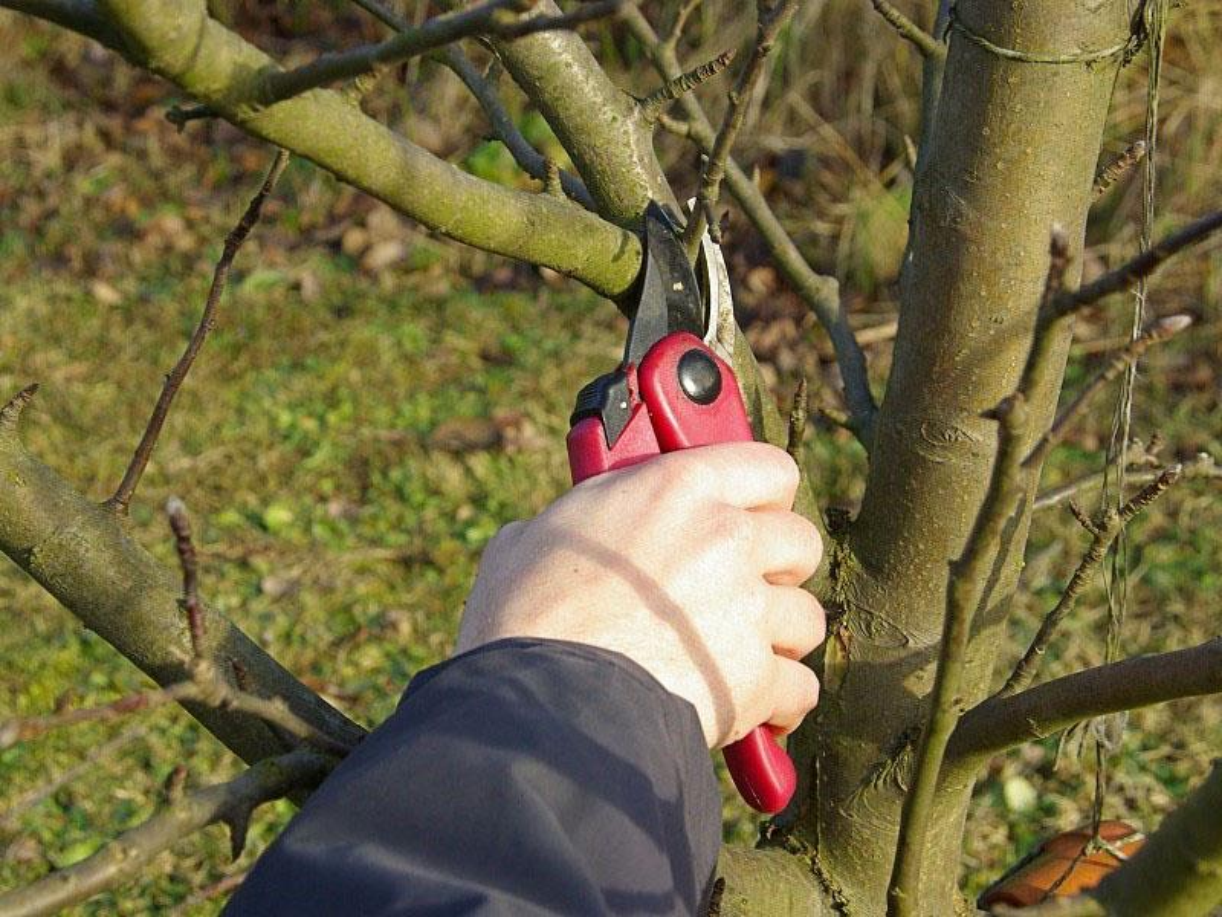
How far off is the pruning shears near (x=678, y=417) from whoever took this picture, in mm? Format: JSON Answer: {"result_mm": 640}
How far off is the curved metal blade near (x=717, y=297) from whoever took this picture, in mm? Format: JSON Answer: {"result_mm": 672}
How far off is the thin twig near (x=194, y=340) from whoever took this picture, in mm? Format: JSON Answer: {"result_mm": 644}
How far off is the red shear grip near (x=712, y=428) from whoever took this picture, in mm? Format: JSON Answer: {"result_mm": 647}
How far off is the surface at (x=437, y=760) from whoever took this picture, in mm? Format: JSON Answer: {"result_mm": 530}
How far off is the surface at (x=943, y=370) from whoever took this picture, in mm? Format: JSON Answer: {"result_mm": 649}
